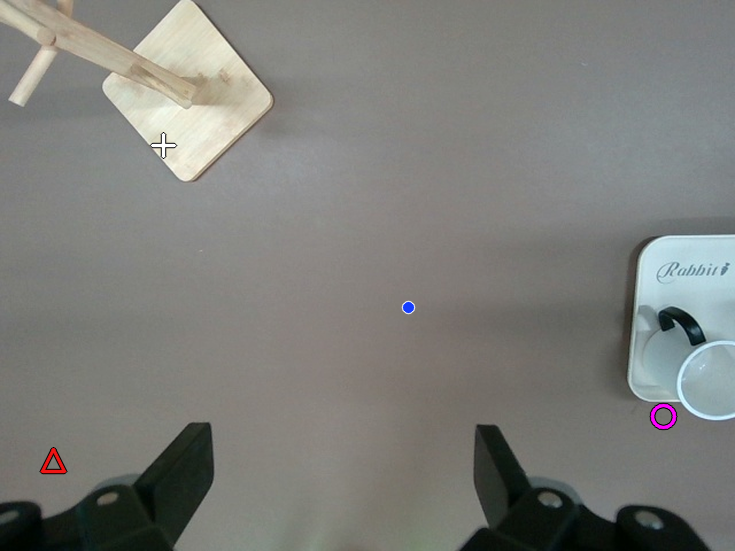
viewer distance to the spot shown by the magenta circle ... 598 millimetres
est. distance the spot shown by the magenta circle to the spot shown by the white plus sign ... 753 millimetres
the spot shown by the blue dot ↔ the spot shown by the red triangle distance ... 587 millimetres
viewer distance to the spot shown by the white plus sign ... 567 millimetres
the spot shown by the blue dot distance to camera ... 592 millimetres
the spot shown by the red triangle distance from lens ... 669 millimetres
